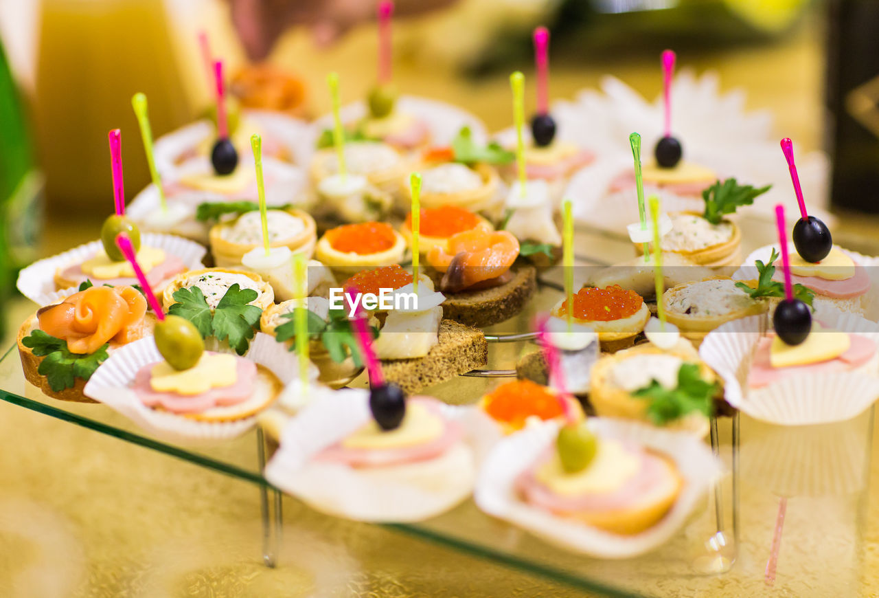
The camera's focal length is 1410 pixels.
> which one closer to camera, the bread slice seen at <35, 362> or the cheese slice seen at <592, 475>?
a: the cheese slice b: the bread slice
a: the cheese slice
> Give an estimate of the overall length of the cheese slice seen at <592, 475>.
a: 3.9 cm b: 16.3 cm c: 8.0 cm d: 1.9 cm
a: 3.9 cm
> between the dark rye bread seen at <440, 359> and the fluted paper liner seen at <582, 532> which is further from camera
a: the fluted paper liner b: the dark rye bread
b: the dark rye bread
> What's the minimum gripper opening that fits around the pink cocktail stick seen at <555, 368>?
0.5 cm
